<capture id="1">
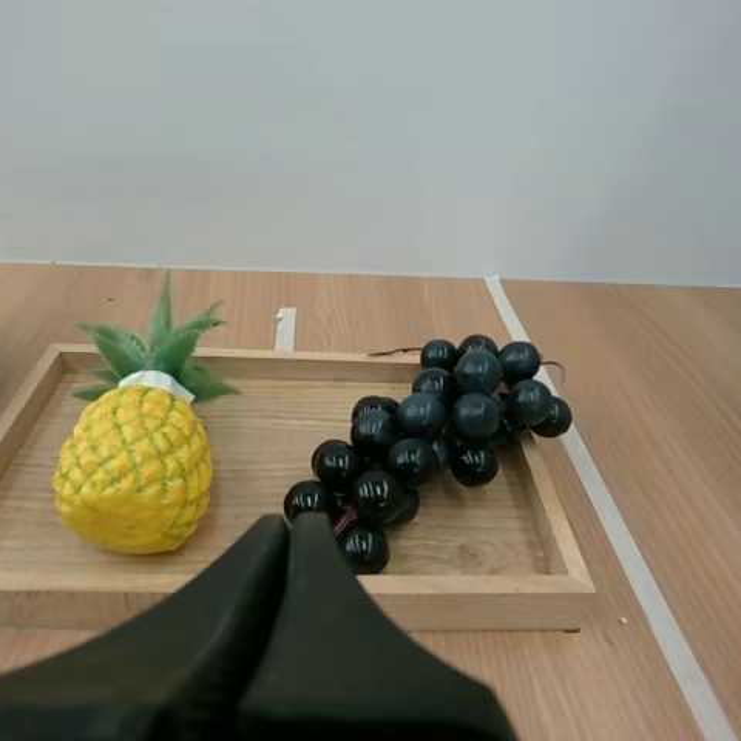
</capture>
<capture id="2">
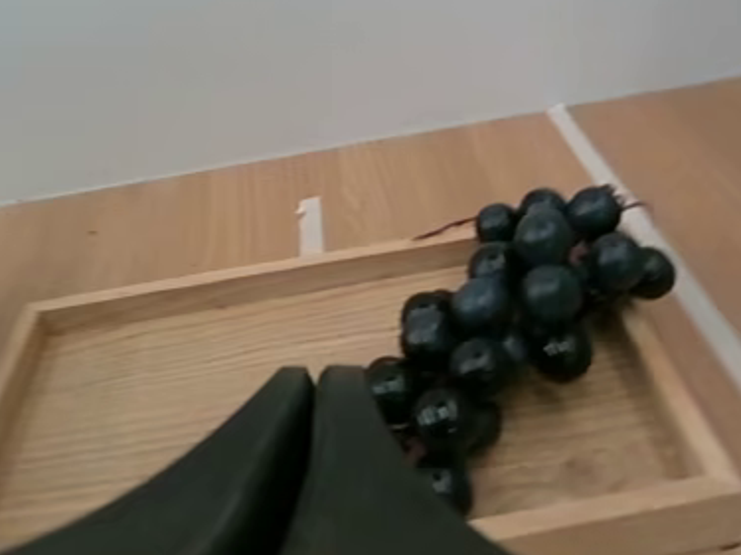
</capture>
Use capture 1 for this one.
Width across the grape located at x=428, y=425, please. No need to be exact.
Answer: 0.02 m
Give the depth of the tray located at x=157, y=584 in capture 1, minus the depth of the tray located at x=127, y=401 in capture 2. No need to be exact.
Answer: -0.09 m
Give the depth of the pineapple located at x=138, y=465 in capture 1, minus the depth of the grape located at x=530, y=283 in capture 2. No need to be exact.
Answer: -0.05 m
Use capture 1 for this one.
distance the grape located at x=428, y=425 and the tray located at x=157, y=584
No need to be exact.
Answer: 0.12 m
